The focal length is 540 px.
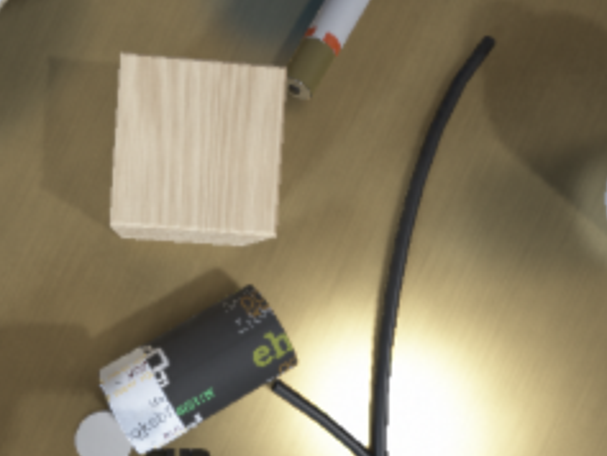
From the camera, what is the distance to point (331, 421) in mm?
207

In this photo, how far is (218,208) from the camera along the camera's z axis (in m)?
0.147

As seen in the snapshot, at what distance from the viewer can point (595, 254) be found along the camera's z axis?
247 millimetres

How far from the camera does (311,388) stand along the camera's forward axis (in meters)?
0.211

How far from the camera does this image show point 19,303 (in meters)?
0.183

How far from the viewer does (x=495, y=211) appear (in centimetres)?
23.7

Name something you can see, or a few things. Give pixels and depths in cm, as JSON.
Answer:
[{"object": "battery", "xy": [198, 370], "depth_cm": 16.8}, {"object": "block", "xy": [198, 149], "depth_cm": 14.7}, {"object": "coin", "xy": [103, 441], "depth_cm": 18.6}]

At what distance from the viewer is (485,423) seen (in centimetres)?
22.9
